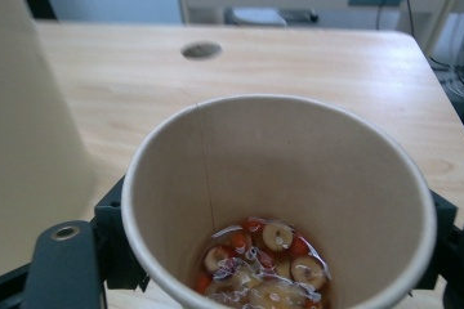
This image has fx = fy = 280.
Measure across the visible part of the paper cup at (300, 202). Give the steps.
Physical size ≈ 7.3 cm
Opposite edges: (121, 202), (432, 202)
Apparent size = 432 - 121 = 311 px
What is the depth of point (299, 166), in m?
0.112
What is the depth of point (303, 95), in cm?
25.6
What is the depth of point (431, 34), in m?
1.241
